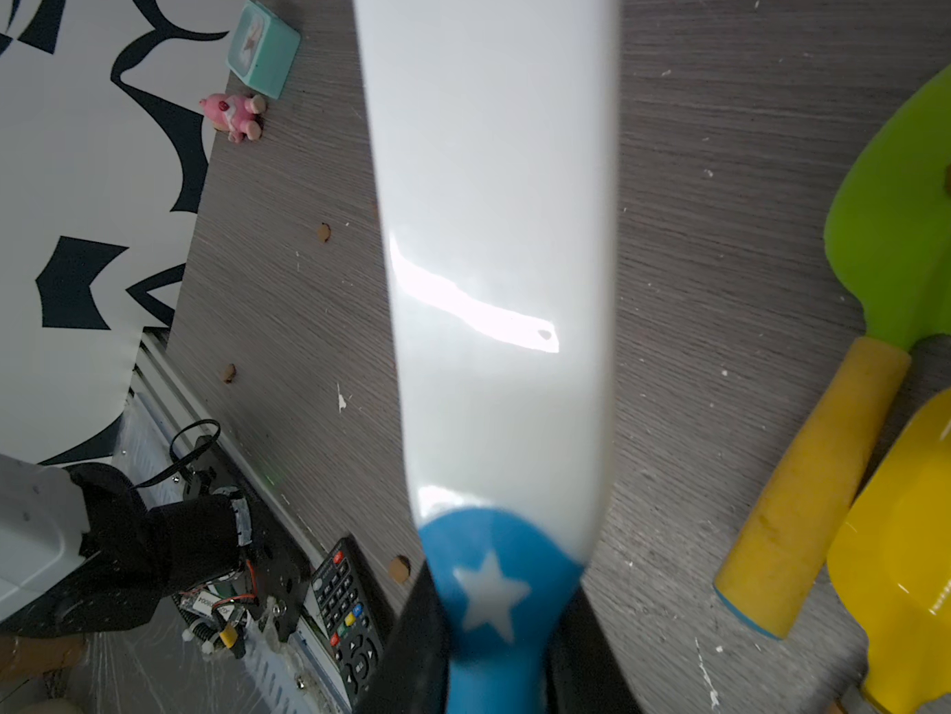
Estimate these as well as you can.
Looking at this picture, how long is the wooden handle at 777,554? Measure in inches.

3.9 in.

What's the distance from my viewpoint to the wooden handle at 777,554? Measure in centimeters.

15.6 cm.

